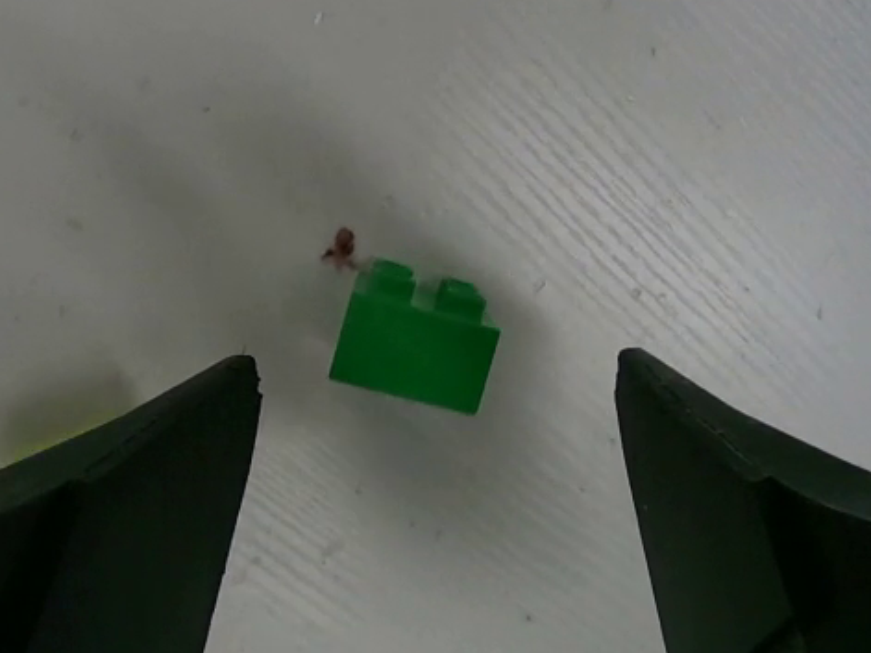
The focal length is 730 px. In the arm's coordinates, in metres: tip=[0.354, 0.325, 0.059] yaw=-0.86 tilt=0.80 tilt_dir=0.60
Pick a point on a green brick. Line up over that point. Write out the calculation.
Green brick: pixel (415, 341)
Going straight down, the gripper lands at: (436, 367)
Offset right in the image ≈ -0.005 m
Offset up in the image ≈ 0.005 m
Image right, in the arm's axes = (cos(yaw), sin(yaw)) = (cos(-0.86), sin(-0.86)) = (0.652, -0.758)
Image up, in the arm's axes = (-sin(yaw), cos(yaw)) = (0.758, 0.652)
Move = offset right × image right + offset up × image up = -0.005 × (0.652, -0.758) + 0.005 × (0.758, 0.652) = (0.001, 0.007) m
New position = tip + move = (0.354, 0.325) + (0.001, 0.007) = (0.355, 0.332) m
Length of the move = √(0.001² + 0.007²) = 0.007 m
Lined up before moving (within 0.02 m)? 0.007 < 0.02, so yes
